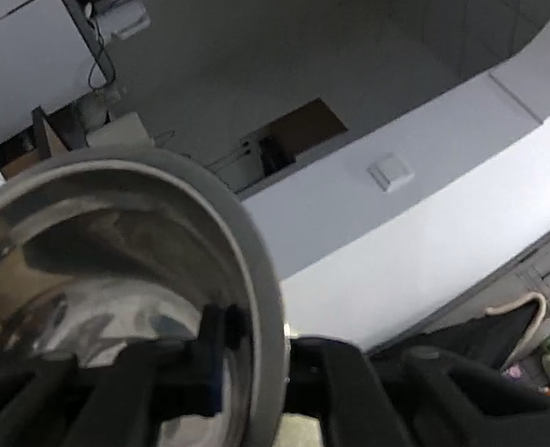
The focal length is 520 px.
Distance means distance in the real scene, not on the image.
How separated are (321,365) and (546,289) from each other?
2.114 m

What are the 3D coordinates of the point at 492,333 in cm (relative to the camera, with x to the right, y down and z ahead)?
(82.3, 42.1, 179.3)

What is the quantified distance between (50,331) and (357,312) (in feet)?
4.761

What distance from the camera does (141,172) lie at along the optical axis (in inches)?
6.15

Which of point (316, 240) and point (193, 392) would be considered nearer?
point (193, 392)

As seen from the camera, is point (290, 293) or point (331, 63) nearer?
point (290, 293)

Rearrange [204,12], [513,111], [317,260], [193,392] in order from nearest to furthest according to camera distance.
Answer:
[193,392] → [317,260] → [513,111] → [204,12]

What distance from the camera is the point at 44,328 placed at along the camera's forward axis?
0.177 meters

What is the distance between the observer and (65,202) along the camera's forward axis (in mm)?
169

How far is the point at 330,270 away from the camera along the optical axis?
4.213 feet

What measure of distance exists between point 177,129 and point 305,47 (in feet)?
2.904

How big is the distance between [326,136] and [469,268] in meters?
1.050

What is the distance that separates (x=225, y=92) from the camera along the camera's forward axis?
2764 mm

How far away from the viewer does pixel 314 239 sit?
125.5cm

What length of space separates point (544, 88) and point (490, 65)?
97.0cm

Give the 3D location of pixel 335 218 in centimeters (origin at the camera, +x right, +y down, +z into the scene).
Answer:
(15.0, -1.2, 127.7)

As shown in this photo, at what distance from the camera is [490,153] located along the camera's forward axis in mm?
1311

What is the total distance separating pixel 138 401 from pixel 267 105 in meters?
2.694

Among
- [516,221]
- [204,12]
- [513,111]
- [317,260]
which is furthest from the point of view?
[204,12]

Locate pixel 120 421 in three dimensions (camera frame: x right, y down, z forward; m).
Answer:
(-0.023, 0.030, 0.071)

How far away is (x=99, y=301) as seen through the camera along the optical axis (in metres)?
0.181

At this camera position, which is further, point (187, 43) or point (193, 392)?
point (187, 43)

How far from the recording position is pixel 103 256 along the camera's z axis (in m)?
0.177
